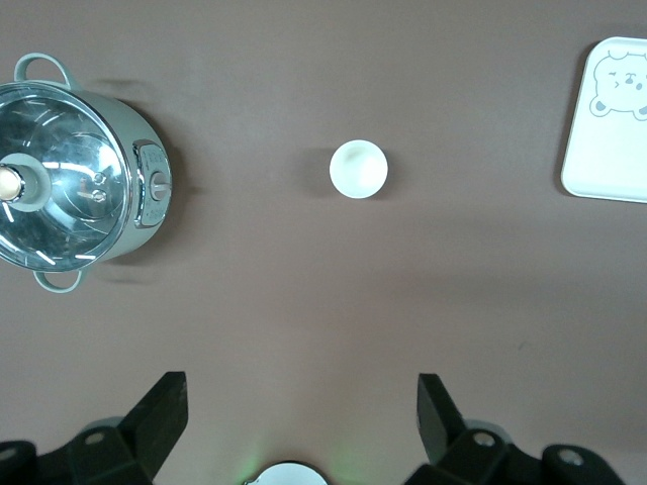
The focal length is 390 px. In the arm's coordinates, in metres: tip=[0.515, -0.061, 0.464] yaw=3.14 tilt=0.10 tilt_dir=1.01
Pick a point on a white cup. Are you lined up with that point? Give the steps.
White cup: at (359, 169)
Where the gripper would land: (336, 234)
Gap right in the image ≈ 0.037 m
Gap up in the image ≈ 0.101 m
Image right, in the arm's axes = (cos(yaw), sin(yaw)) = (cos(3.14), sin(3.14)) = (-1.000, 0.002)
Image up, in the arm's axes = (-sin(yaw), cos(yaw)) = (-0.002, -1.000)
Move = gap right × image right + gap up × image up = 0.037 × (-1.000, 0.002) + 0.101 × (-0.002, -1.000) = (-0.037, -0.101) m
New position = tip + move = (0.515, -0.061) + (-0.037, -0.101) = (0.478, -0.162) m
Distance to move = √((-0.037)² + (-0.101)²) = 0.108 m
Lined up (within 0.02 m)? 0.108 ≥ 0.02, so no
